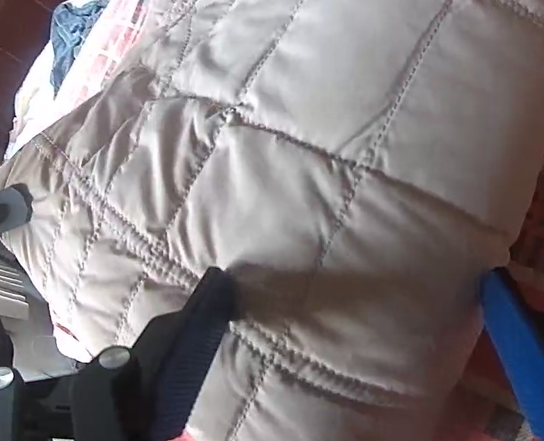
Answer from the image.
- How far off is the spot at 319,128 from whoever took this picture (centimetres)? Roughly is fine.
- ~15 cm
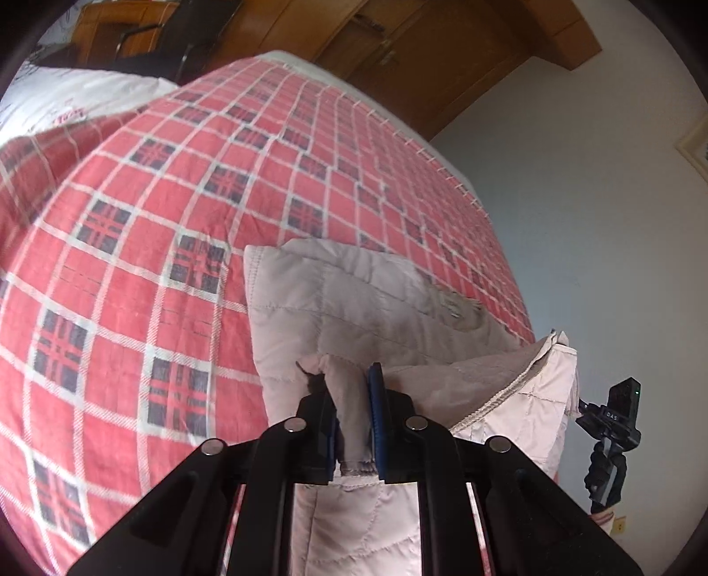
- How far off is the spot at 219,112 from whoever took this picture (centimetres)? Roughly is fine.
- ~28 cm
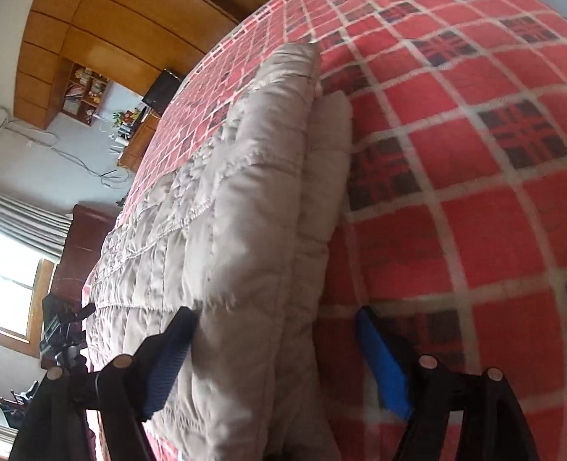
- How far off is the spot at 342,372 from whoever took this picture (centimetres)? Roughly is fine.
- ~11 cm
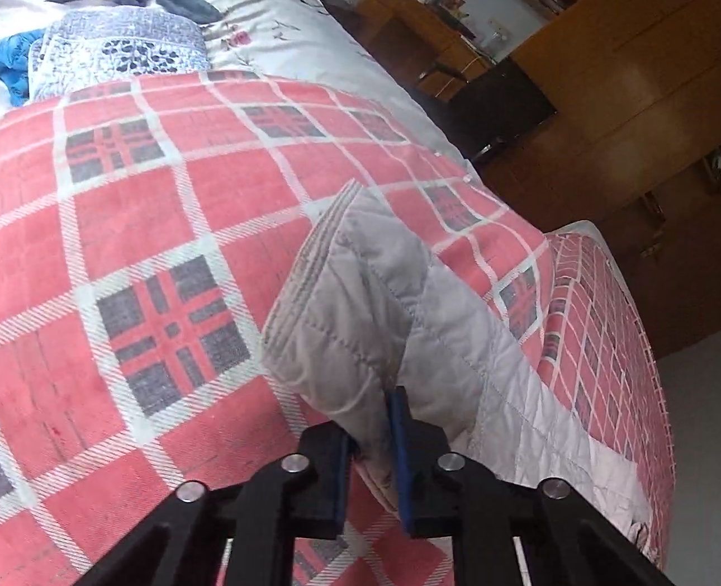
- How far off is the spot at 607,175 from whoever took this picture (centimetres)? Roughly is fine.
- ~151 cm
